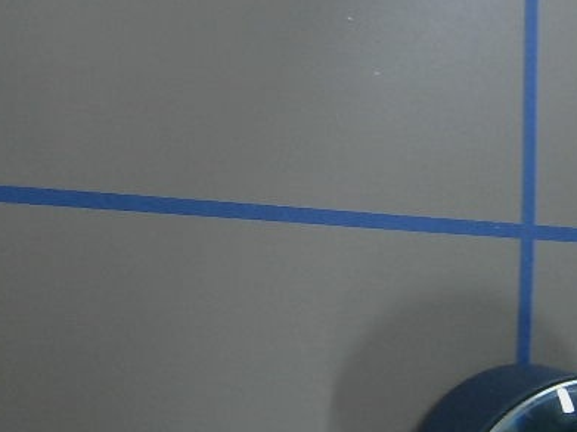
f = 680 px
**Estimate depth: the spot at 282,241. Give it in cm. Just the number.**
43.3

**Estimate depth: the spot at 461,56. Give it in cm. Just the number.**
46.1

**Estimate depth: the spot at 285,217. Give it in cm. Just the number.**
43.4

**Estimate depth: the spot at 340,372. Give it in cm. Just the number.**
43.4

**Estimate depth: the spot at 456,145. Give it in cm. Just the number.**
45.7

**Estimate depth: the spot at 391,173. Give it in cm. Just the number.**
44.8

